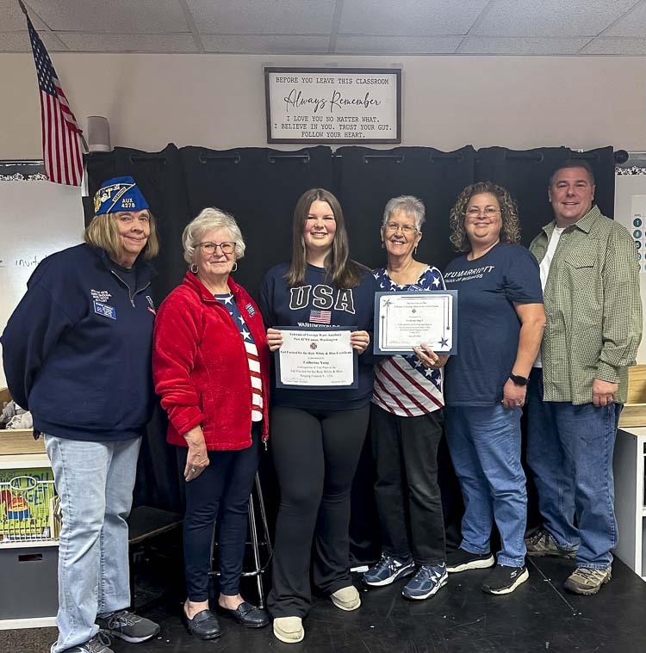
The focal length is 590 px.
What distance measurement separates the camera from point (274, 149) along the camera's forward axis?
114 inches

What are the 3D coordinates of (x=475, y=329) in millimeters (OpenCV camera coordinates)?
(632, 14, 2430)

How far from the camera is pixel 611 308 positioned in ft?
7.88

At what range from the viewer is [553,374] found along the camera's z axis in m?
2.46

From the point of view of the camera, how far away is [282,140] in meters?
2.90

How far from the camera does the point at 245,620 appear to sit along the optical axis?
87.3 inches

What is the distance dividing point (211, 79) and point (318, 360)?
162 cm

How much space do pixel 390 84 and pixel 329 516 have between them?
6.80ft

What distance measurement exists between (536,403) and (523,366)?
38cm

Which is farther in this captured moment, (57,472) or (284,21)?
(284,21)

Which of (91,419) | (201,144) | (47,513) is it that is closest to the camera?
(91,419)

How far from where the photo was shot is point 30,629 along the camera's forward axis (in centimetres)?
240

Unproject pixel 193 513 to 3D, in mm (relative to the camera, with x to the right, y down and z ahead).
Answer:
(-473, 682, 2145)

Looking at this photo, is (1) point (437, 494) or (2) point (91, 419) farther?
(1) point (437, 494)

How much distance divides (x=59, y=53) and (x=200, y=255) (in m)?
1.49

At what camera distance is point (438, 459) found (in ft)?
9.34

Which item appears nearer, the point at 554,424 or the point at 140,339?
the point at 140,339

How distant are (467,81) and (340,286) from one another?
4.81 feet

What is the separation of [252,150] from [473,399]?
1.52 meters

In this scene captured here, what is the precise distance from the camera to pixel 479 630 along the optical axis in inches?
86.9

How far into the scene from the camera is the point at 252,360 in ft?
7.11

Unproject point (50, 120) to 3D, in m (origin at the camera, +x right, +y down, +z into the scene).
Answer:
(-1.18, -0.89, 2.54)

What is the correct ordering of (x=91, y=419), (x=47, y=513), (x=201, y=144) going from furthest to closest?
(x=201, y=144), (x=47, y=513), (x=91, y=419)
